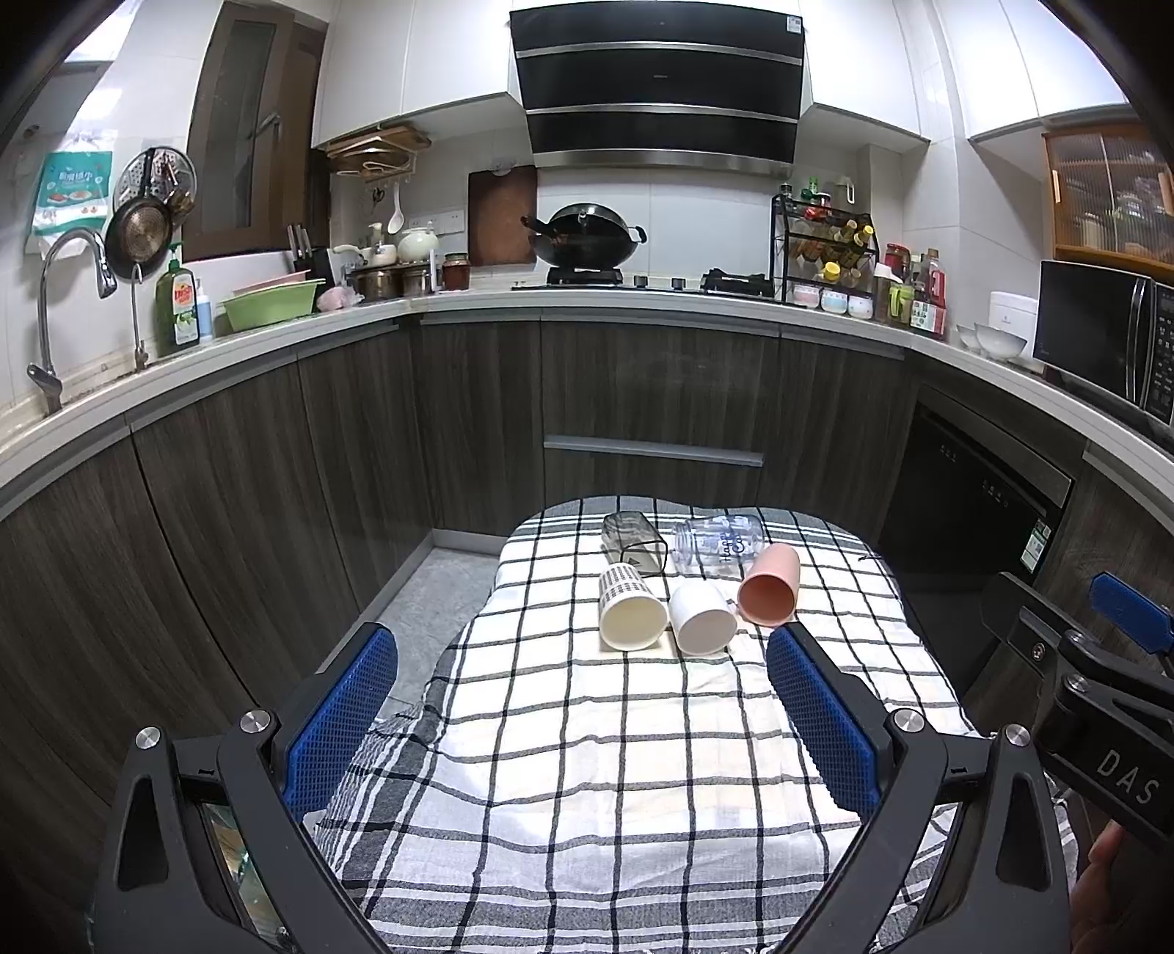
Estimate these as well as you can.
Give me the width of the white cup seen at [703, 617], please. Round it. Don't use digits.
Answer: Seven centimetres.
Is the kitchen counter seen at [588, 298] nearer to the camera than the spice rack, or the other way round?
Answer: The kitchen counter.
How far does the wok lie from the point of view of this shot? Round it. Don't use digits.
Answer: One hundred ten centimetres.
